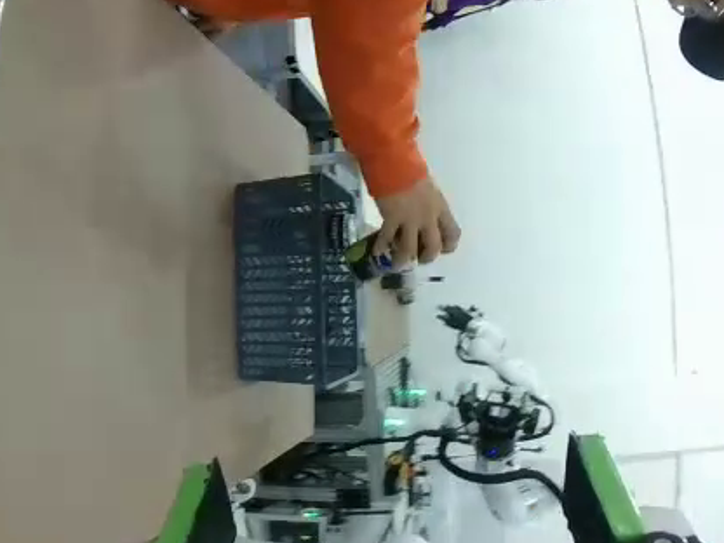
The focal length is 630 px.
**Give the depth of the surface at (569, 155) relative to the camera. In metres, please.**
roughly 4.22 m

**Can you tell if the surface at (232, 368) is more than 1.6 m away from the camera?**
no

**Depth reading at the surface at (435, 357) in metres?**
roughly 4.19 m

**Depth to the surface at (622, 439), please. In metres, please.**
roughly 4.00 m

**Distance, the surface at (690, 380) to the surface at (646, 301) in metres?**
roughly 0.64 m

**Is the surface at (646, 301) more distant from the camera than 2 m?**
yes

